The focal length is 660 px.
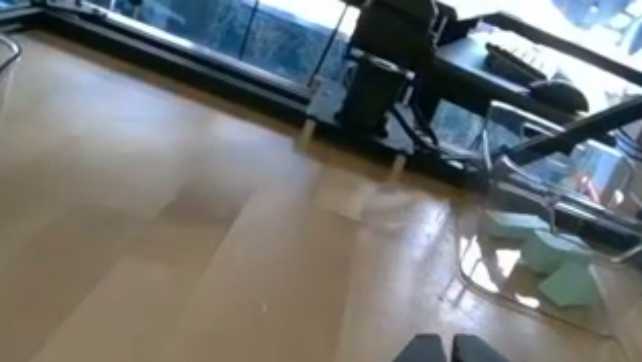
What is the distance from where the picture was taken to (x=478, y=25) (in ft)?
4.89

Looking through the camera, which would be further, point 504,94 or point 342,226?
point 504,94

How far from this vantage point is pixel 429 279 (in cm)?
51.8

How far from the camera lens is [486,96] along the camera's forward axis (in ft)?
3.74

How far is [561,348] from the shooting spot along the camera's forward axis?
19.21 inches

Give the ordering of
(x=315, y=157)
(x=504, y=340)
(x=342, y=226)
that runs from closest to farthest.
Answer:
(x=504, y=340) < (x=342, y=226) < (x=315, y=157)

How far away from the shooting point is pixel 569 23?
3.40 meters

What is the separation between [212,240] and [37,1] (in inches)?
18.32

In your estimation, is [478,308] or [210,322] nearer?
[210,322]

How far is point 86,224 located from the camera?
42.8 cm

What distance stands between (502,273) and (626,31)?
325.1 cm

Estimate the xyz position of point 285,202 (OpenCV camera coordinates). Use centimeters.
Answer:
(-2.9, 1.9, 56.1)

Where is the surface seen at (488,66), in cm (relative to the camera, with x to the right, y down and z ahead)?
(31.9, -21.6, 124.8)

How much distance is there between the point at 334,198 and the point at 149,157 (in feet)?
0.54

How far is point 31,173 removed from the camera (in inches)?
18.20

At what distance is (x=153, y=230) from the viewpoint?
44.8cm

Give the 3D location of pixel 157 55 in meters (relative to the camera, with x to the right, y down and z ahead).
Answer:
(-0.178, -0.135, 0.757)

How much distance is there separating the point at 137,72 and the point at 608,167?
0.55 metres

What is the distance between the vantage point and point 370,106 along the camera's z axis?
0.76 metres

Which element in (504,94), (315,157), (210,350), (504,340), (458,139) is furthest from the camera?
(504,94)

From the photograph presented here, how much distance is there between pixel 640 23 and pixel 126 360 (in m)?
3.61

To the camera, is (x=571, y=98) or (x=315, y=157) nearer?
(x=315, y=157)

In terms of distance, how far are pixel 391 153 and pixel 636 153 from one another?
0.30 meters
